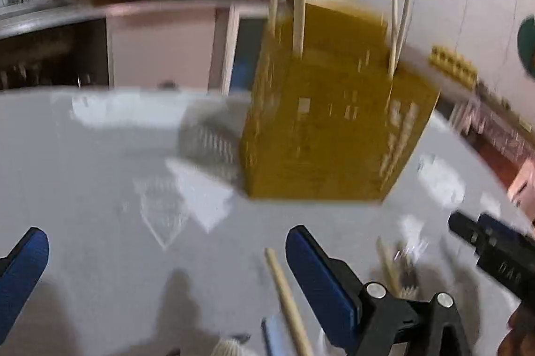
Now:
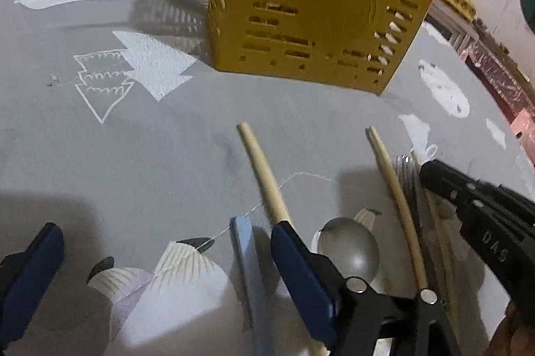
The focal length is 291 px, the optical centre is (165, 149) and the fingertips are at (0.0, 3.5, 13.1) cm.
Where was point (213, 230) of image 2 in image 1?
[250, 329]
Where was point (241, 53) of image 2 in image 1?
[270, 186]
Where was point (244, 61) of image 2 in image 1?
[272, 189]
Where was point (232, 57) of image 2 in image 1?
[263, 188]
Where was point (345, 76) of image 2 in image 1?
[352, 194]
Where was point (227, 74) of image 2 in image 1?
[258, 201]
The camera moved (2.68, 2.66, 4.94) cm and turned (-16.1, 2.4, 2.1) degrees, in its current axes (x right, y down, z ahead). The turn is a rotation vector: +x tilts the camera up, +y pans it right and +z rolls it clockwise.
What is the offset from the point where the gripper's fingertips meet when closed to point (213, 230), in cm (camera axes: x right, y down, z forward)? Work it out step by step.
Match in image 1: (250, 329)
Lens distortion: too large to triangulate
Estimated depth ~ 12.3 cm
Right of the camera ~ 2.1 cm
Down from the camera ~ 3.6 cm
Offset = (right, down, depth) - fingertips = (2.1, 3.6, 12.3) - (0.0, 3.5, 13.1) = (2.1, 0.1, -0.8) cm
Would the fingertips close on that exact spot? maybe
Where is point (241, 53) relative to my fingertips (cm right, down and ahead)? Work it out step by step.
Match in image 1: (270, 186)
Lens distortion: too large to triangulate
Estimated depth ~ 17.8 cm
Right of the camera ~ 5.0 cm
Down from the camera ~ -6.3 cm
Offset = (right, down, depth) - fingertips = (5.0, -6.3, 17.8) - (0.0, 3.5, 13.1) = (5.0, -9.8, 4.7) cm
Would the fingertips close on that exact spot? no
